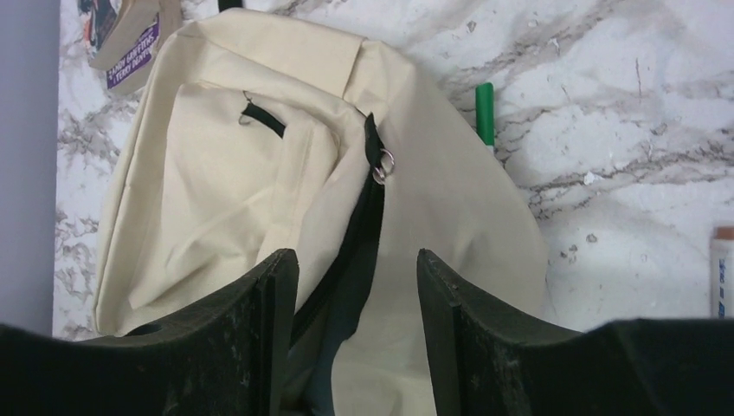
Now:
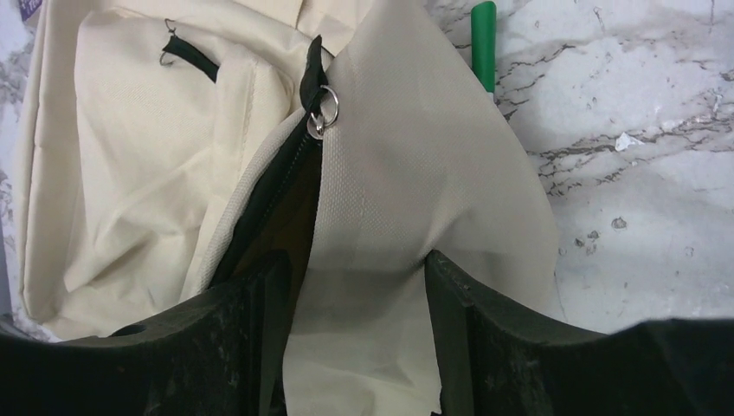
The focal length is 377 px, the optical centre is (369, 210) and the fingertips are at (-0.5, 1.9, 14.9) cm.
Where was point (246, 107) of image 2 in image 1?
[304, 156]
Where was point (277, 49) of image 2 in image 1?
[328, 113]
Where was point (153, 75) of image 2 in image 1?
[232, 132]
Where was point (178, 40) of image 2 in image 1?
[254, 106]
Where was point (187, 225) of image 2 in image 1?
[248, 248]
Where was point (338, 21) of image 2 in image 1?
[374, 94]
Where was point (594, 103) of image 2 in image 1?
[566, 150]
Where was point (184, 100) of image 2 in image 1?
[255, 150]
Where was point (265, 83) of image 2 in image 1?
[320, 138]
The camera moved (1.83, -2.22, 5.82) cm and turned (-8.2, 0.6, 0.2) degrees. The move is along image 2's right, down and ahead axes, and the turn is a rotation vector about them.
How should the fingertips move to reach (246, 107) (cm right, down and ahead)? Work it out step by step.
Same point in image 1: (304, 156)
Lens distortion: small
Without the rotation = (304, 156) rotated by (8.2, -0.6, -0.2) degrees = (298, 99)
Parallax in x = 298 − 246 = 52 px
Pixels from centre = 298 − 369 = -71 px
Depth = (focal length × move right − pixels from centre × move ahead) ÷ parallax = (377 × 1.83 − (-71) × 5.82) ÷ 52 = (689.91 − (-413.22)) ÷ 52 = 1103.13 ÷ 52 = 21.2 cm
Right of the camera = (x − centre x) × depth ÷ focal length = (246 − 369) × 21.2 ÷ 377 = -6.9 cm
Down from the camera = (y − centre y) × depth ÷ focal length = (107 − 210) × 21.2 ÷ 377 = -5.8 cm
From the fingertips = (right, down, depth) − fingertips = (-6.9, -5.8, 21.2) − (-0.5, 1.9, 14.9) = (-6.4, -7.7, 6.3) cm
Between the fingers? no
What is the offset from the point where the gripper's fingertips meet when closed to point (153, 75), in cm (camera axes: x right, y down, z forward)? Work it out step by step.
Same point in image 1: (232, 132)
Lens distortion: small
Without the rotation = (232, 132) rotated by (8.2, -0.6, -0.2) degrees = (221, 74)
Parallax in x = 221 − 153 = 68 px
Pixels from centre = 221 − 369 = -148 px
Depth = (focal length × move right − pixels from centre × move ahead) ÷ parallax = (377 × 1.83 − (-148) × 5.82) ÷ 68 = (689.91 − (-861.36)) ÷ 68 = 1551.27 ÷ 68 = 22.8 cm
Right of the camera = (x − centre x) × depth ÷ focal length = (153 − 369) × 22.8 ÷ 377 = -13.1 cm
Down from the camera = (y − centre y) × depth ÷ focal length = (75 − 210) × 22.8 ÷ 377 = -8.2 cm
From the fingertips = (right, down, depth) − fingertips = (-13.1, -8.2, 22.8) − (-0.5, 1.9, 14.9) = (-12.6, -10.1, 7.9) cm
Between the fingers? no
